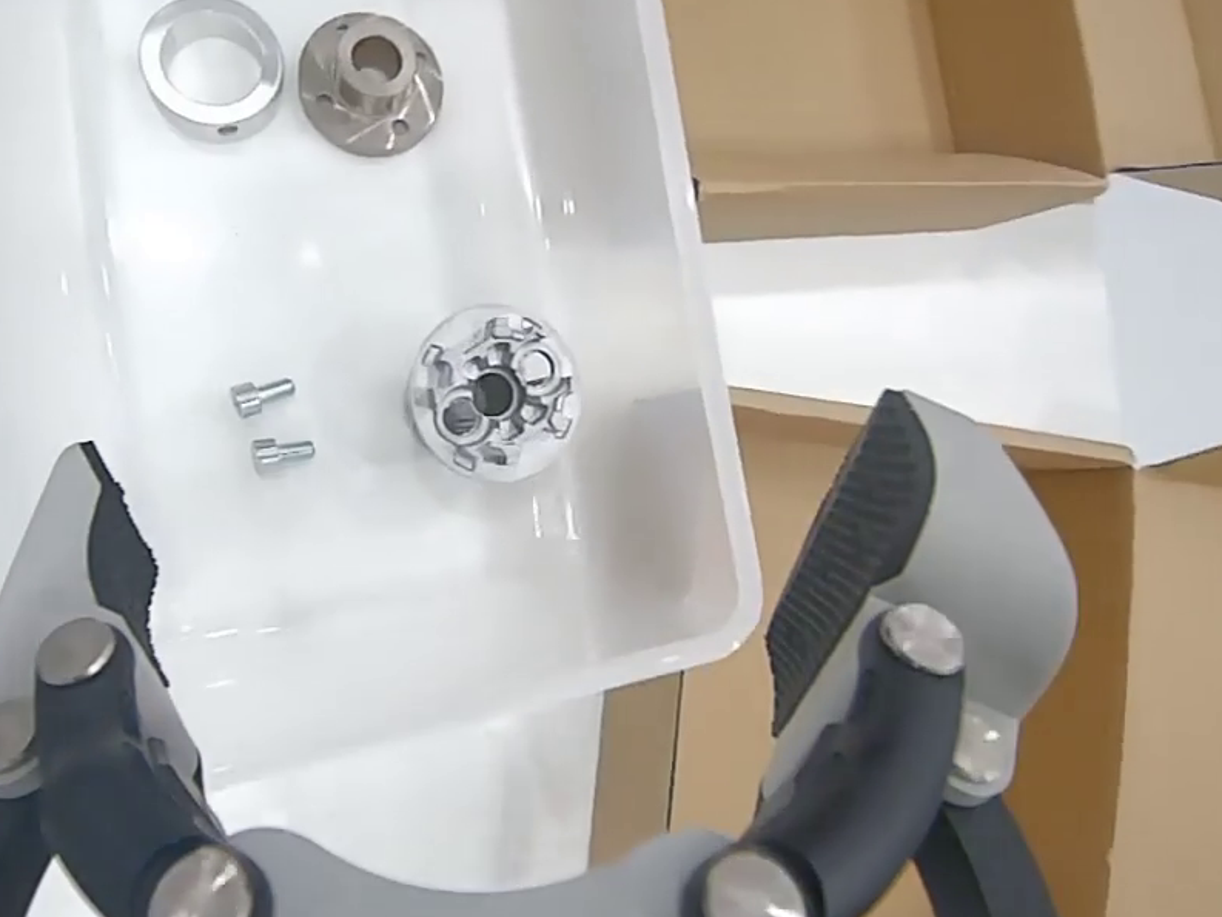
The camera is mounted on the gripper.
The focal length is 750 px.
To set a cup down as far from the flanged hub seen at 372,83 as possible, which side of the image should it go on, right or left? right
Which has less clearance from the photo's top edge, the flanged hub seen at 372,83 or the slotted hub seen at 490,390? the flanged hub
